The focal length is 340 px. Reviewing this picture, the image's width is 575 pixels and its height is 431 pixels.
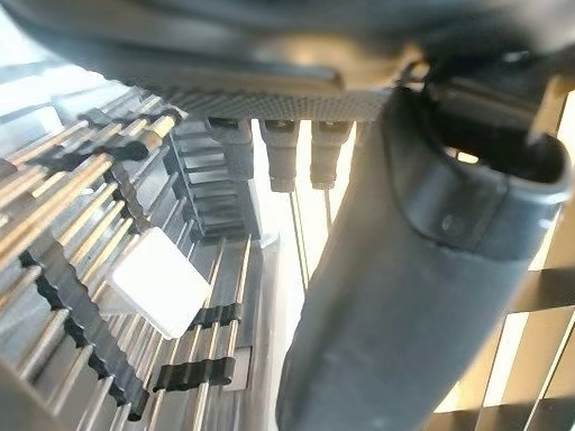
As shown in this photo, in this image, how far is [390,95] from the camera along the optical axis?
0.061 meters

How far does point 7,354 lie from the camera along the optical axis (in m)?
0.182

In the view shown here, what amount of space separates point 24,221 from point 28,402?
73 mm

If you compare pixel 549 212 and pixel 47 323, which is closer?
pixel 549 212

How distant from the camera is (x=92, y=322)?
0.221m

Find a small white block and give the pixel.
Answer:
(157,283)

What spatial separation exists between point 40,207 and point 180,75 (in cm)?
10.4

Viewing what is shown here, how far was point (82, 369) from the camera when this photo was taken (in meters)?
0.219

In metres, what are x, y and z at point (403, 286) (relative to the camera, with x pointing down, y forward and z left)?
(0.013, 0.059, -0.021)

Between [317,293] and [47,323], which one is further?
[47,323]

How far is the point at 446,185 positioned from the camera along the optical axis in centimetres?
5.0

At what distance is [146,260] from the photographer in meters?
0.211

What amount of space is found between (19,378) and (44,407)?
0.036ft

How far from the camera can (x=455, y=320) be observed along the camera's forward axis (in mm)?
60

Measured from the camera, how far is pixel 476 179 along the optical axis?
48 mm

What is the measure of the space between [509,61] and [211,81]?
0.165 ft

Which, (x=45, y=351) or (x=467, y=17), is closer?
(x=467, y=17)

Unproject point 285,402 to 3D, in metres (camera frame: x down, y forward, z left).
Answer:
(0.050, 0.092, 0.000)
